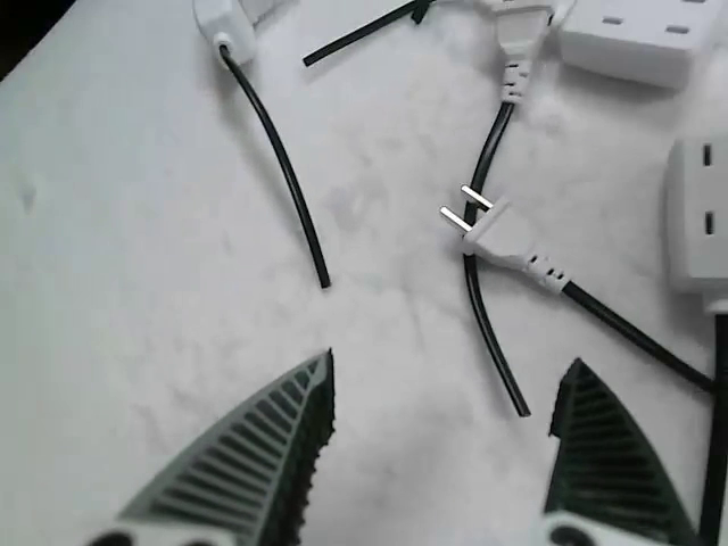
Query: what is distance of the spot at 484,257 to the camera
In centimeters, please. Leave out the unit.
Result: 18.1
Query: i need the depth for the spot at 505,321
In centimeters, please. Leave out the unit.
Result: 17.8
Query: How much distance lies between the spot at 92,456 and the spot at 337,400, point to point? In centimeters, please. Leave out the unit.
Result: 12.1
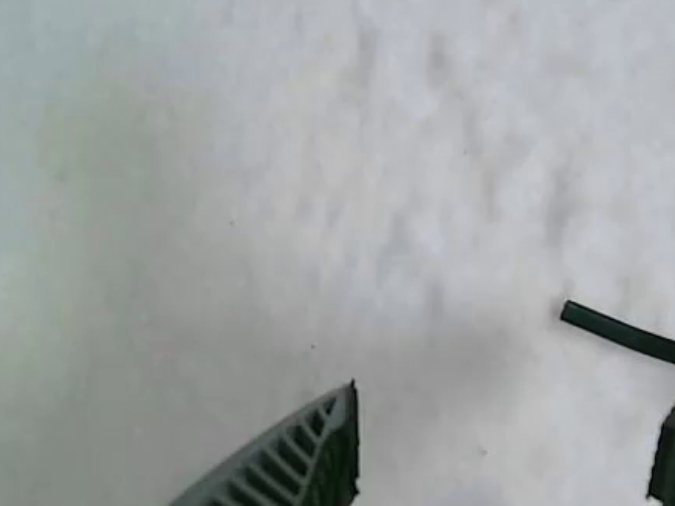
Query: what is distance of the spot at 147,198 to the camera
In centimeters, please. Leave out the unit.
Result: 17.7
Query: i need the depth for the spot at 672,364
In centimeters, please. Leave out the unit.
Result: 14.5
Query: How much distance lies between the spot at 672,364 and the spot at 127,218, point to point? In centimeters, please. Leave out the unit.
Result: 13.0
